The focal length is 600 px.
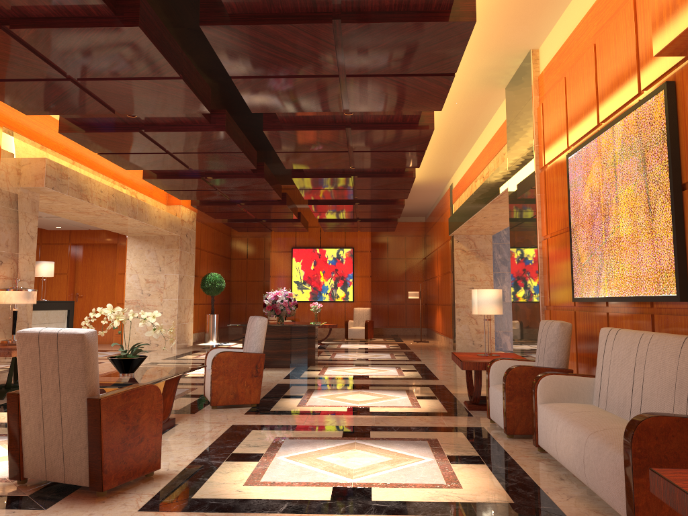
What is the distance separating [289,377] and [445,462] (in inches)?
196

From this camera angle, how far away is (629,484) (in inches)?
112

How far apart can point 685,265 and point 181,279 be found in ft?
41.0

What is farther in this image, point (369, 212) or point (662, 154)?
point (369, 212)

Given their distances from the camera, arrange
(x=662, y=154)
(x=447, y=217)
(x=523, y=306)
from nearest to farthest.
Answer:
(x=662, y=154), (x=523, y=306), (x=447, y=217)

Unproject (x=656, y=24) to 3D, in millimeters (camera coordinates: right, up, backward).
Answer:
(2043, 1372, -3897)

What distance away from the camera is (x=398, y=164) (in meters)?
9.35

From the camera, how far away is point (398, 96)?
628 cm

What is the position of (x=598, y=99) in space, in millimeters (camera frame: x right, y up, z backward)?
(2264, 1197, -5301)

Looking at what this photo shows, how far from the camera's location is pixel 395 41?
4956 millimetres

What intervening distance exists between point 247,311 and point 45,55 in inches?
649

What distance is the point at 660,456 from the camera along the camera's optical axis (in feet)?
9.21

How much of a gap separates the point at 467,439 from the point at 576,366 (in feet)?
5.28

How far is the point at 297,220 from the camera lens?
53.1ft

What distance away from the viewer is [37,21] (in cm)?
474

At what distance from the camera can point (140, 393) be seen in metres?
3.71

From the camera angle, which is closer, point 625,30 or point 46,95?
point 625,30

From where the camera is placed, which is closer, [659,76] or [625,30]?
[659,76]

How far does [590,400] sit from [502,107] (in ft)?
18.7

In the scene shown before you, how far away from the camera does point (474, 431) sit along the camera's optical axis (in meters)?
5.24

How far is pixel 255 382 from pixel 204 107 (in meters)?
3.08

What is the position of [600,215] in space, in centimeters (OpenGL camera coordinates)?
(219, 16, -508)

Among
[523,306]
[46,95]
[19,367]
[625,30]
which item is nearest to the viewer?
[19,367]
